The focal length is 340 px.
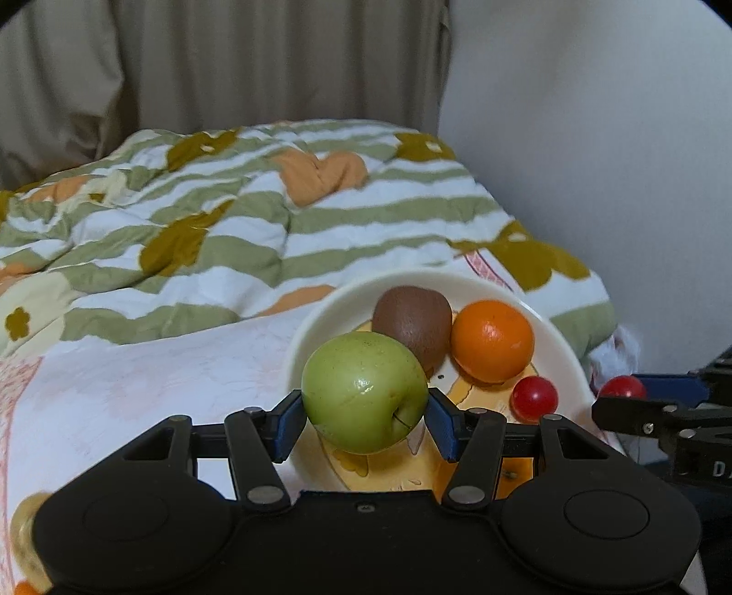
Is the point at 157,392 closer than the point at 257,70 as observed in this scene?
Yes

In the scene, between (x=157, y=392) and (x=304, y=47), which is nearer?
(x=157, y=392)

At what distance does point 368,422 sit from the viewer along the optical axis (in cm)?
12.3

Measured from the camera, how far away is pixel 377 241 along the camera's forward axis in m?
0.607

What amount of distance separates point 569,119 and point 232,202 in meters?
0.777

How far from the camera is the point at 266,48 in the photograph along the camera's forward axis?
830mm

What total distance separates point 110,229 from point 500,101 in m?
1.038

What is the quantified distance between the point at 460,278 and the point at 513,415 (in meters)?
0.107

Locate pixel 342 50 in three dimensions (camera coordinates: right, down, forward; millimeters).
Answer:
(-81, -936, 917)

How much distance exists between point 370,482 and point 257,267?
410 mm

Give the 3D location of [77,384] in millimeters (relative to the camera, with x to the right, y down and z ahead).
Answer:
(-229, 52, 195)

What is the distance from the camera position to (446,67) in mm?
925

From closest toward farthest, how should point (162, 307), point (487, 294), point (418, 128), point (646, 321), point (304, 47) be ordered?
point (487, 294), point (162, 307), point (646, 321), point (304, 47), point (418, 128)

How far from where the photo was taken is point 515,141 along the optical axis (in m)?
0.781

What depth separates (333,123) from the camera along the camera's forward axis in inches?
38.63

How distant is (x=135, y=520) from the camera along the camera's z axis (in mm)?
44

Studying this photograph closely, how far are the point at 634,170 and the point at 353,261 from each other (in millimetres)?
599

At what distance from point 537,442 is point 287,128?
1.081 metres

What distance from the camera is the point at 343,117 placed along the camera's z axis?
1.147 meters

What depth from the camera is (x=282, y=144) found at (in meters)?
0.787

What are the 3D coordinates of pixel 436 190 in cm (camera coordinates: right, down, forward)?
(15.7, -28.8, 71.4)

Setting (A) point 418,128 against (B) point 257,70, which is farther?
(A) point 418,128

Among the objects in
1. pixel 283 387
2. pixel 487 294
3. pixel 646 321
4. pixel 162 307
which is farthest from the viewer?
pixel 646 321
